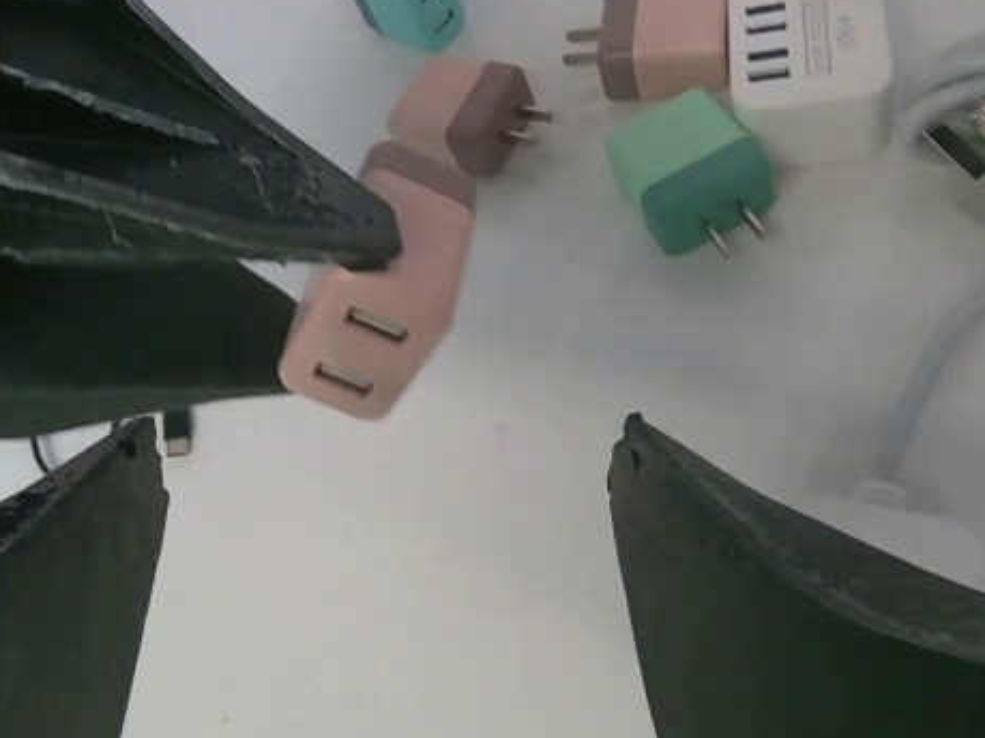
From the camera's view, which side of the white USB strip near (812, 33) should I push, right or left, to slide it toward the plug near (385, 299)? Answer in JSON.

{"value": "right"}

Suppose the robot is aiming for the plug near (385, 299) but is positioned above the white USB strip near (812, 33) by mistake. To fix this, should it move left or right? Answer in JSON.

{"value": "left"}

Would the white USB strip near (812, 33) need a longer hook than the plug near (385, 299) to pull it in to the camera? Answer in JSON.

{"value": "yes"}

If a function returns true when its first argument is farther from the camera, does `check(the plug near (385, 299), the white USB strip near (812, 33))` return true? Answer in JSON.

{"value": "no"}

